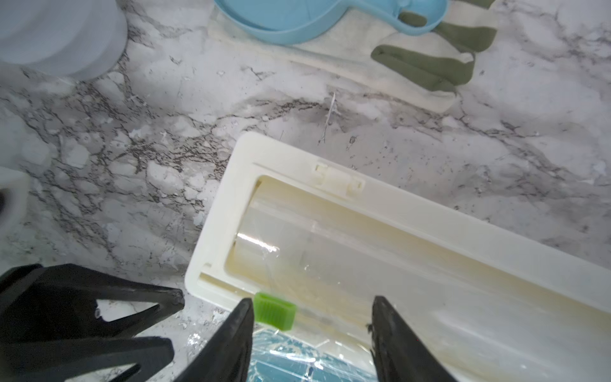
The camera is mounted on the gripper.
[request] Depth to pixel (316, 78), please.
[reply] 8.1 inches
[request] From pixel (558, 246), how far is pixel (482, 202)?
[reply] 2.8 inches
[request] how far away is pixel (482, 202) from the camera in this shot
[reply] 7.5 inches
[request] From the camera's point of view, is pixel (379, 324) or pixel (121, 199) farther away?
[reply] pixel (121, 199)
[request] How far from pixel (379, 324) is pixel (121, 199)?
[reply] 9.4 inches
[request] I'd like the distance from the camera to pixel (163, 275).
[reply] 7.6 inches
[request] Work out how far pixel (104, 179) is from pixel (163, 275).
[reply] 4.1 inches
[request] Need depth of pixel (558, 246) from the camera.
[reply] 7.2 inches
